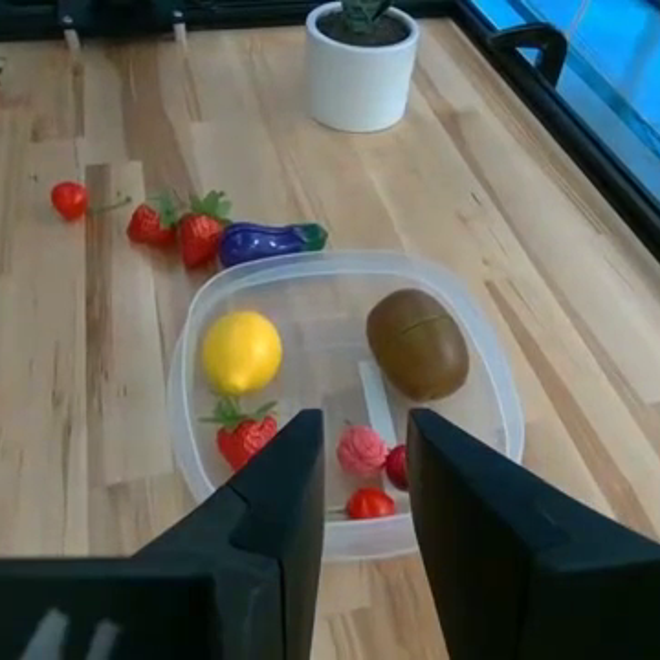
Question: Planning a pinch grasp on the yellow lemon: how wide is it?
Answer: 44 millimeters

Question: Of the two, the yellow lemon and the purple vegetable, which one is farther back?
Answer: The purple vegetable

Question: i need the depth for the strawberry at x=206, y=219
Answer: 400 millimeters

